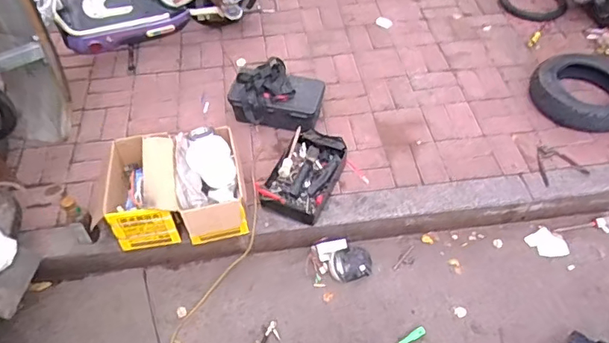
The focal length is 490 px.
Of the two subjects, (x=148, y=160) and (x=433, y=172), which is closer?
(x=148, y=160)

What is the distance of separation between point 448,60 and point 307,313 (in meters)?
1.20

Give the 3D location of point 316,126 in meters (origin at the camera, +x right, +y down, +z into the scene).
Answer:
(0.048, -0.175, 1.914)

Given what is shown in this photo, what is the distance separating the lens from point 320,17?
2.27 metres

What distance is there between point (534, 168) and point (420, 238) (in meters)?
0.47

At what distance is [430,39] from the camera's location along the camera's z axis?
7.121 feet

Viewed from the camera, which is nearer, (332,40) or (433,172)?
(433,172)

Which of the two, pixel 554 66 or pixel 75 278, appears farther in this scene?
pixel 554 66

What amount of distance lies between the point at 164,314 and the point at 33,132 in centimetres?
70.4

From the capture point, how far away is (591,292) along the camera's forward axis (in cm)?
161.6

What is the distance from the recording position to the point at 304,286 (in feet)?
5.33

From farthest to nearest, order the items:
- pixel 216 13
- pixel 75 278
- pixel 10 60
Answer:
pixel 216 13
pixel 75 278
pixel 10 60

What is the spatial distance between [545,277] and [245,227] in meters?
1.01

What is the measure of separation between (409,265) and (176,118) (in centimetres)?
101.7

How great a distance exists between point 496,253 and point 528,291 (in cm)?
15.2

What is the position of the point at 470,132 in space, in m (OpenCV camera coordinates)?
(0.625, -0.147, 1.857)

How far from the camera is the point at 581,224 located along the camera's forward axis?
1.72m

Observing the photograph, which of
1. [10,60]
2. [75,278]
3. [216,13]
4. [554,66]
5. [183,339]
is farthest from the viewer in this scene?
[216,13]

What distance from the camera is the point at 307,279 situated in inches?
64.33

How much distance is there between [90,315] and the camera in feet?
5.24

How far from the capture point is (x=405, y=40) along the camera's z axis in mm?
2140

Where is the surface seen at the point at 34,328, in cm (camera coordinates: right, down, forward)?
(-85.4, 49.8, 156.3)

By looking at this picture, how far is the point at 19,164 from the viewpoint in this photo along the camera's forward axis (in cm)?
178.8
